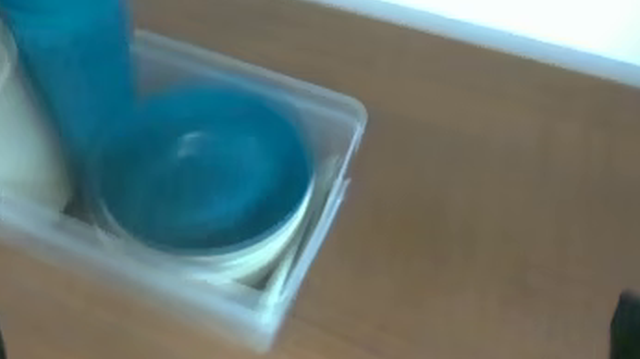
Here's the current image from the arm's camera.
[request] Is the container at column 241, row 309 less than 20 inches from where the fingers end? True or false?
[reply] True.
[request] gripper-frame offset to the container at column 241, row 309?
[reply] 1.3 inches left, 7.8 inches down, 8.6 inches forward.
